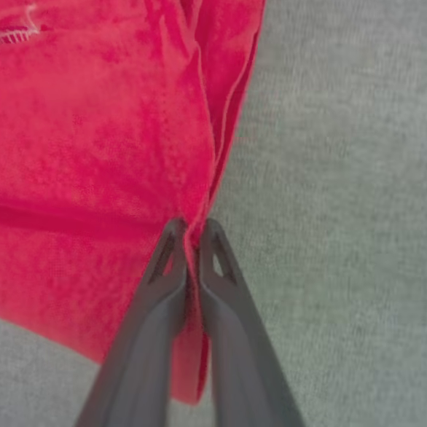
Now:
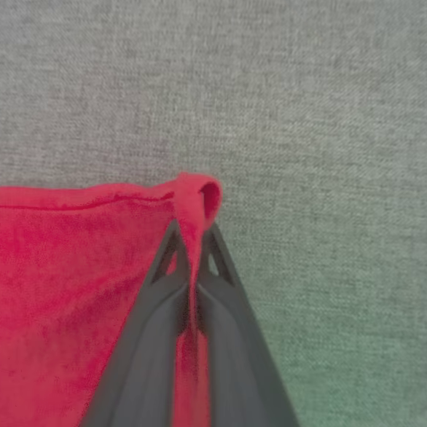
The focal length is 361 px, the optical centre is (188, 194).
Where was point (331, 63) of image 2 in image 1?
out of view
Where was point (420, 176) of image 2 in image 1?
out of view
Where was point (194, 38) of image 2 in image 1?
out of view
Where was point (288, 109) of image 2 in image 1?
out of view
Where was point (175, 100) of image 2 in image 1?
out of view
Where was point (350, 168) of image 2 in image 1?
out of view
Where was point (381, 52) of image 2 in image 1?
out of view
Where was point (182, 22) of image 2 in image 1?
out of view
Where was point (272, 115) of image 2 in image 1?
out of view
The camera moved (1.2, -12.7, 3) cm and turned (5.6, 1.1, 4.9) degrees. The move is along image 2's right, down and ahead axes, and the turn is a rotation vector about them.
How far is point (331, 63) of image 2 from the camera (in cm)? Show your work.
In image 1: out of view, so can't triangulate
Depth by eye ≈ 11.4 cm
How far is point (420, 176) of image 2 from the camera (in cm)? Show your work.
In image 1: out of view, so can't triangulate
Depth by eye ≈ 10.7 cm
